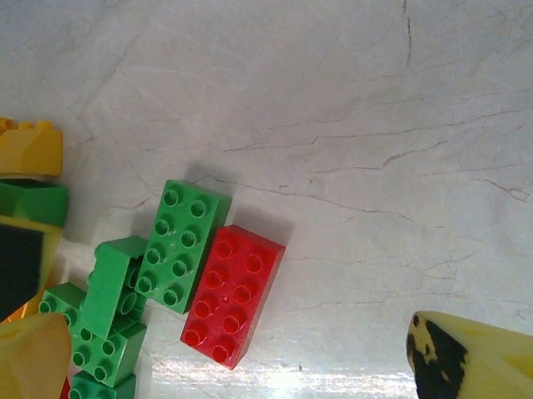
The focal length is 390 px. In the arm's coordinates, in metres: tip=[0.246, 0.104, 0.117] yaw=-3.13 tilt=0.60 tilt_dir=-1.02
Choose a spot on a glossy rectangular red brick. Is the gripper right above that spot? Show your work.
Glossy rectangular red brick: at (243, 261)
Going straight down, the gripper lands at: (307, 265)
Offset right in the picture ≈ -0.027 m
Offset up in the picture ≈ 0.004 m
Picture right, in the arm's axes = (cos(yaw), sin(yaw)) = (cos(-3.13), sin(-3.13)) = (-1.000, -0.012)
Picture up, in the arm's axes = (-sin(yaw), cos(yaw)) = (0.012, -1.000)
Move = offset right × picture right + offset up × picture up = -0.027 × (-1.000, -0.012) + 0.004 × (0.012, -1.000) = (0.027, -0.004) m
New position = tip + move = (0.246, 0.104) + (0.027, -0.004) = (0.273, 0.100) m
Length of the move = √(0.027² + (-0.004)²) = 0.027 m
Lined up (within 0.02 m)? 0.027 ≥ 0.02, so no
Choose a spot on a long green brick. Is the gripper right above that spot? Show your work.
Long green brick: at (191, 210)
Going straight down, the gripper lands at: (307, 265)
Offset right in the picture ≈ -0.054 m
Offset up in the picture ≈ 0.029 m
Picture right, in the arm's axes = (cos(yaw), sin(yaw)) = (cos(-3.13), sin(-3.13)) = (-1.000, -0.012)
Picture up, in the arm's axes = (-sin(yaw), cos(yaw)) = (0.012, -1.000)
Move = offset right × picture right + offset up × picture up = -0.054 × (-1.000, -0.012) + 0.029 × (0.012, -1.000) = (0.054, -0.028) m
New position = tip + move = (0.246, 0.104) + (0.054, -0.028) = (0.300, 0.076) m
Length of the move = √(0.054² + (-0.028)²) = 0.061 m
Lined up (within 0.02 m)? 0.061 ≥ 0.02, so no
